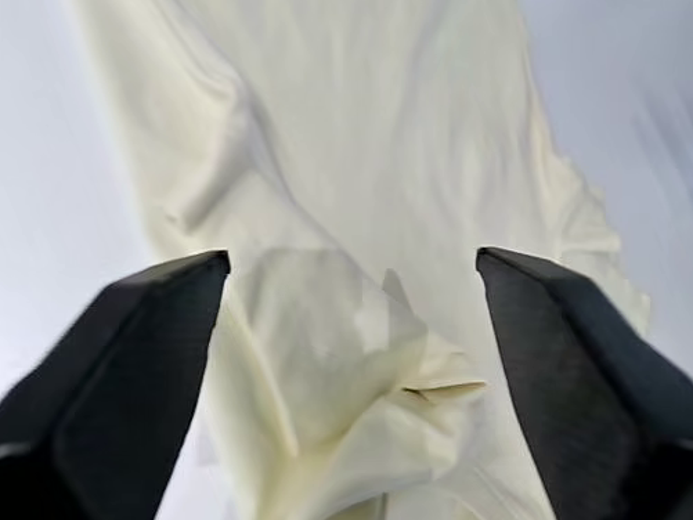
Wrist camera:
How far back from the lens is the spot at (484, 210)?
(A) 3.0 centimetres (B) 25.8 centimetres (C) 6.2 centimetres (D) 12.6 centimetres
B
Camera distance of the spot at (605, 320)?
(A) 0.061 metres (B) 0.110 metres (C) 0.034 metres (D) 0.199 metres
A
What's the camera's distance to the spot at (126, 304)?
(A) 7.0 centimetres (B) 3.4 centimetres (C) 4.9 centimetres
A
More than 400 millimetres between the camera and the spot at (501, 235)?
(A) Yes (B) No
B
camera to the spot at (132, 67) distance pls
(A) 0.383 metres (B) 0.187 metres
B
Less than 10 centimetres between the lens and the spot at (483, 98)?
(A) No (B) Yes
A
